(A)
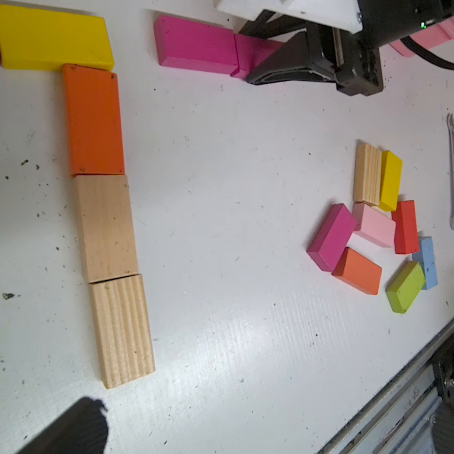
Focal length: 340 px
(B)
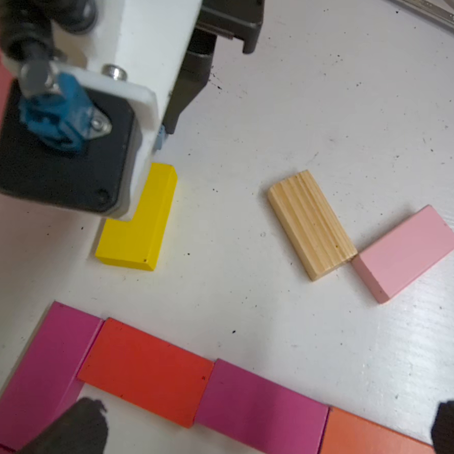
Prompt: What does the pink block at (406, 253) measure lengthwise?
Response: 61 mm

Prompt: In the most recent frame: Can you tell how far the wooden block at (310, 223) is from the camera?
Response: 202 mm

